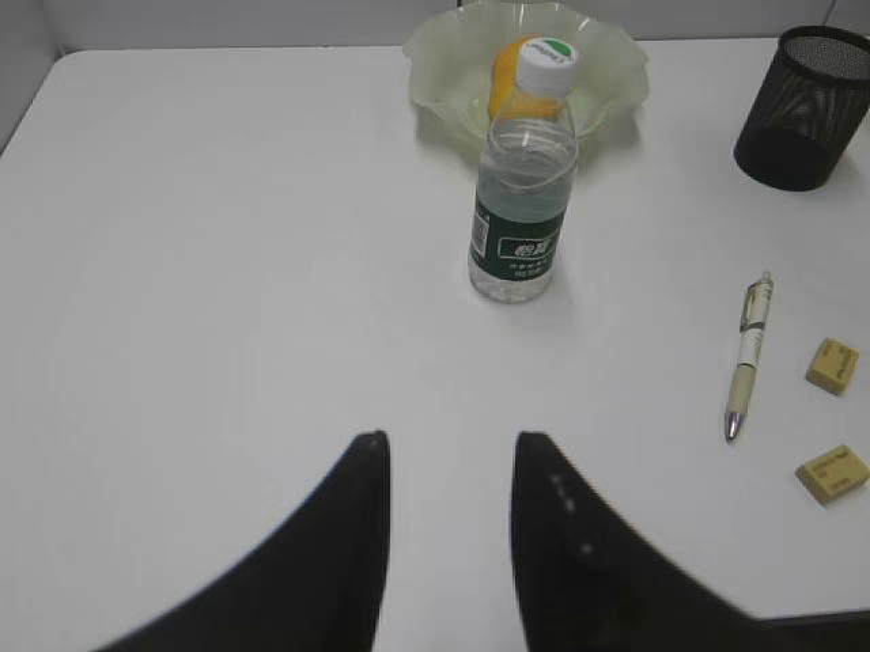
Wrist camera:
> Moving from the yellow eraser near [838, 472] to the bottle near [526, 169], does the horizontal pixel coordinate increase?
No.
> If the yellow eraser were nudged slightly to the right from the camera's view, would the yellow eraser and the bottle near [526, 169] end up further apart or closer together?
Further apart.
